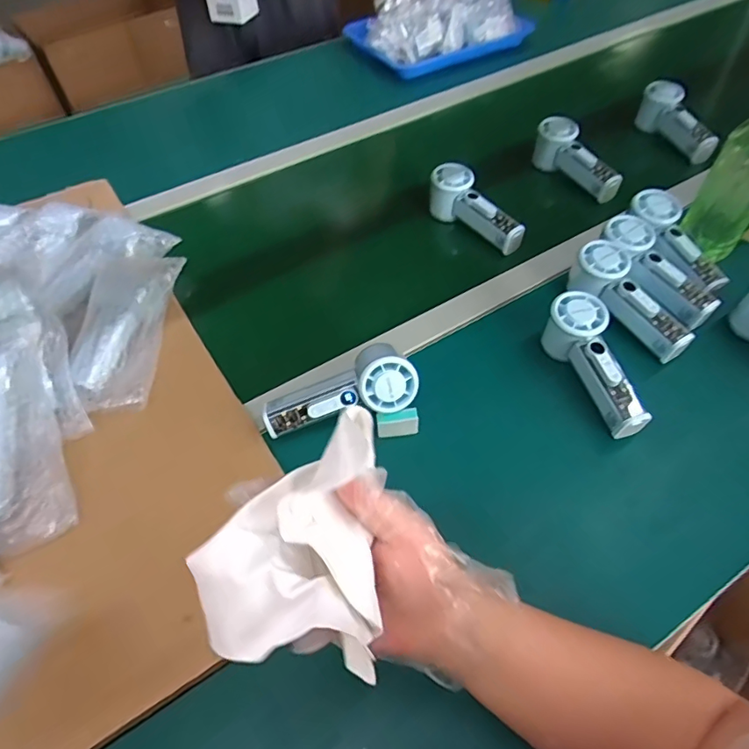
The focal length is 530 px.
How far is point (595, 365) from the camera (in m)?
0.524
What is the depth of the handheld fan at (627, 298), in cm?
59.6
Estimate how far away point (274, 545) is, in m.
0.245
